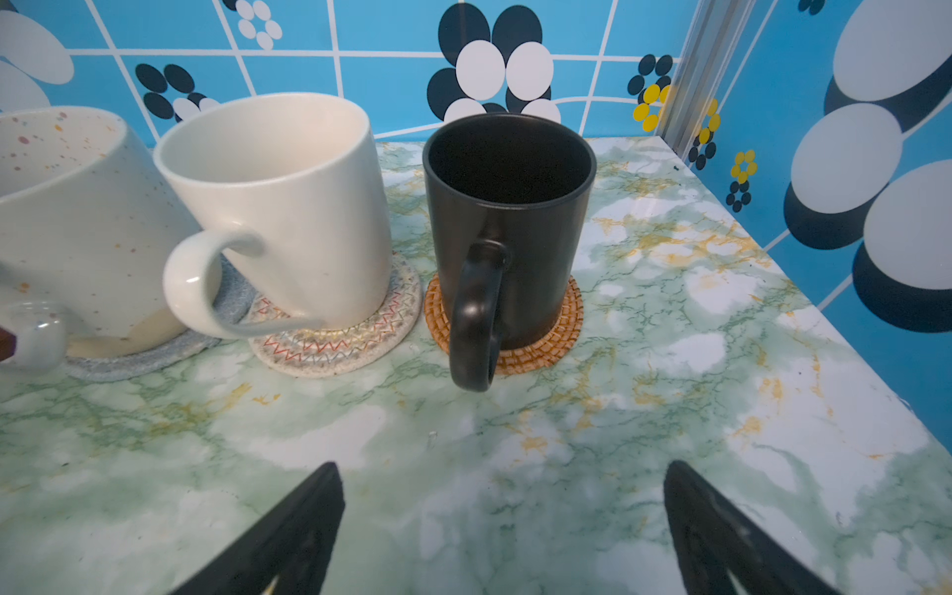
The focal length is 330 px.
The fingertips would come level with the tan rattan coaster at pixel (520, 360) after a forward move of 0.10 m.
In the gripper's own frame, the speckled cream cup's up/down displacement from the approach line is 0.05 m up.
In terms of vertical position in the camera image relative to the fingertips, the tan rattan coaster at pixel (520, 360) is further up.
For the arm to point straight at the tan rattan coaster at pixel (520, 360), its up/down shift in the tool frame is 0.04 m down.
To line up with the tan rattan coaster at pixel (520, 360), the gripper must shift right.
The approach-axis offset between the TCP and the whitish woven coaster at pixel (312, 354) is 0.09 m.
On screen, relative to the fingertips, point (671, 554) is lower.
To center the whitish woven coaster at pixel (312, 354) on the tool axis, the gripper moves 0.11 m left and 0.03 m down.
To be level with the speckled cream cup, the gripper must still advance 0.08 m.
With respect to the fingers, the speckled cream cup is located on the left.
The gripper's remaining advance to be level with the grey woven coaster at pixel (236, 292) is 0.13 m.
